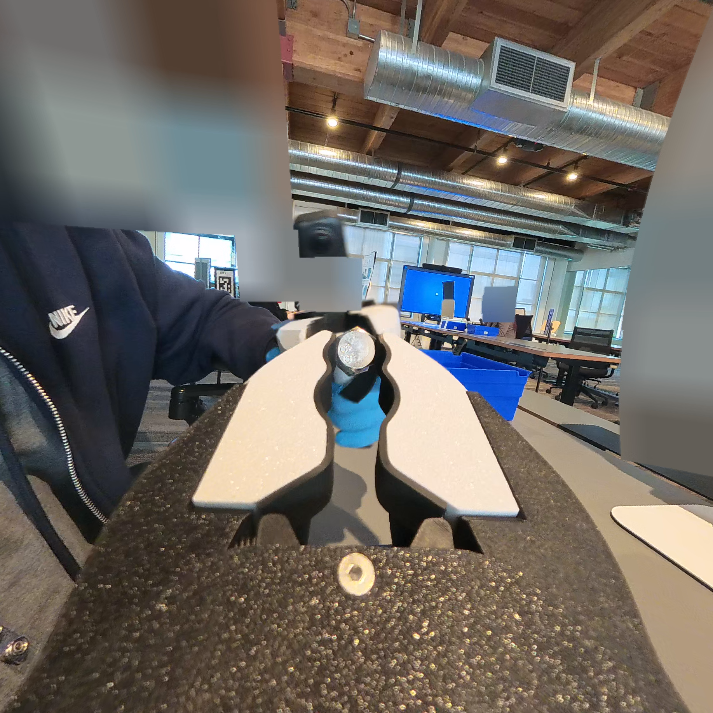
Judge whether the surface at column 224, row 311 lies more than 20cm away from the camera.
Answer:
yes
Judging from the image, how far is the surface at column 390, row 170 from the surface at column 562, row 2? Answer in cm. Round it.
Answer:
Estimated: 227cm.
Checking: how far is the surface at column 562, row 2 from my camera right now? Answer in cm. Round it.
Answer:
Somewhere near 241cm.
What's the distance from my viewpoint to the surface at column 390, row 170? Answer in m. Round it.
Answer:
The depth is 4.38m.
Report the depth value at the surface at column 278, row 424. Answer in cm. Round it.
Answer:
Roughly 8cm.
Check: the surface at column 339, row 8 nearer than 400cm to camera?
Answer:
yes
